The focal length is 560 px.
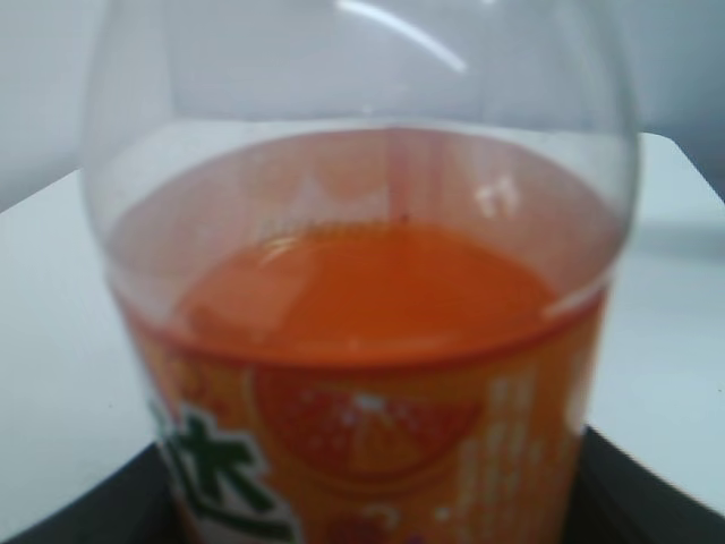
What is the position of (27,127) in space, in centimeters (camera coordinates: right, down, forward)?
(-30.7, -11.5, 51.5)

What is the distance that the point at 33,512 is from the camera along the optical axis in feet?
0.661

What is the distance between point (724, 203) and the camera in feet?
1.372

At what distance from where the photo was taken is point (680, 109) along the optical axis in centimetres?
55.7

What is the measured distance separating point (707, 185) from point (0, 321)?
497mm

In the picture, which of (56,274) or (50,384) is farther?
(56,274)

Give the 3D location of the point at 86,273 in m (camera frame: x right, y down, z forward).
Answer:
(-0.169, 0.012, 0.344)

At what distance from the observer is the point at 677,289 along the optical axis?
12.67 inches

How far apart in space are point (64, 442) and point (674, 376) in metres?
0.268

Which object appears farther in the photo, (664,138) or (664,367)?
(664,138)

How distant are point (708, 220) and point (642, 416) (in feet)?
0.713

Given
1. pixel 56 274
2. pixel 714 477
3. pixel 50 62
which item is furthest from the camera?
pixel 50 62

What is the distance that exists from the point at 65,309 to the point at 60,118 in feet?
0.975

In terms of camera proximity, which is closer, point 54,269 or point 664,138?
point 54,269

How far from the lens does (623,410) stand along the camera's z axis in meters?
0.243

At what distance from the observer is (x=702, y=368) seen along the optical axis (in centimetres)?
26.4

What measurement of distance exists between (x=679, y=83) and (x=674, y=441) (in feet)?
1.436

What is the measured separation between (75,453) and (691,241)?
370mm

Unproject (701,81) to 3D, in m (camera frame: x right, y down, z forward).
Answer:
(0.325, -0.165, 0.539)

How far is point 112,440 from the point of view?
0.752 feet

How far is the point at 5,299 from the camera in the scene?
32.2 centimetres

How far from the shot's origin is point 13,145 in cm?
51.1

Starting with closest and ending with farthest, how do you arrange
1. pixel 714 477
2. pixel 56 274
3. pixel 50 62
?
pixel 714 477
pixel 56 274
pixel 50 62
